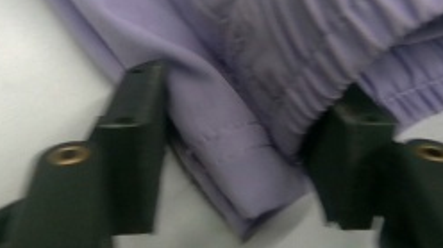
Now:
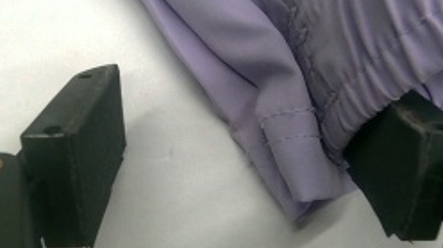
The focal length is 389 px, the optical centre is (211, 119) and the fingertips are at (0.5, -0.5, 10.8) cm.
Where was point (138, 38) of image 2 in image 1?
[70, 60]
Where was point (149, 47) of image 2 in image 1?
[82, 70]
